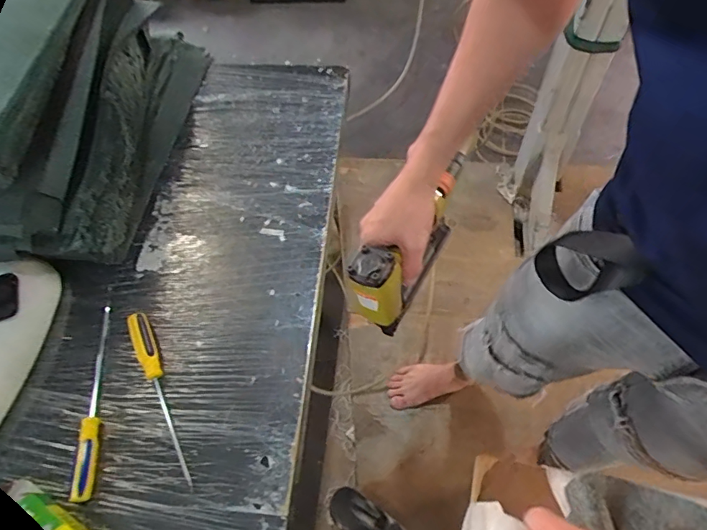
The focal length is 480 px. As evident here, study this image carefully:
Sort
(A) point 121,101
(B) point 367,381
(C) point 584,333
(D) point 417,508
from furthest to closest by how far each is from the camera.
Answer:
(B) point 367,381, (D) point 417,508, (A) point 121,101, (C) point 584,333

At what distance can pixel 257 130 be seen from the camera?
1.01 m

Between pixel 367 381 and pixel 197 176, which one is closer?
pixel 197 176

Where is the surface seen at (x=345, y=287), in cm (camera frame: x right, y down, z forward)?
(-2.4, 6.5, 135.8)

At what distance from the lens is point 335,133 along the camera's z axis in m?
0.97

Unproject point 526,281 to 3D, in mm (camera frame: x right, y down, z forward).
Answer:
(199, 19, 548)

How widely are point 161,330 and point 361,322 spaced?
1.992 ft

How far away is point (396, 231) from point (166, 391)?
1.551 ft

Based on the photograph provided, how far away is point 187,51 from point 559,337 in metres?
1.08

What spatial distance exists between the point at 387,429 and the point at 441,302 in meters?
0.36

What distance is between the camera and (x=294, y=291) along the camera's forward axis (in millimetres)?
809

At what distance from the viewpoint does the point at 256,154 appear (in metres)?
0.97

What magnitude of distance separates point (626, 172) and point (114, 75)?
37.40 inches

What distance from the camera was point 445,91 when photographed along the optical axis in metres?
0.46

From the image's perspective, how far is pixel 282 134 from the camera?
996mm

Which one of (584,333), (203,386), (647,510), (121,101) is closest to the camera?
(647,510)

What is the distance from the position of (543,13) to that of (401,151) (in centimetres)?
165.9

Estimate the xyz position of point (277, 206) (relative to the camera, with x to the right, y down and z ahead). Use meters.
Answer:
(-0.143, -0.111, 0.898)

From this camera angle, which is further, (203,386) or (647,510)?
(203,386)

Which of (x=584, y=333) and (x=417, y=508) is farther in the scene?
(x=417, y=508)

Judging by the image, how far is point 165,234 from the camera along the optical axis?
2.975ft

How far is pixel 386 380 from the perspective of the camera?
1225 millimetres

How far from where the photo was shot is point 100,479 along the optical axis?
0.69 metres
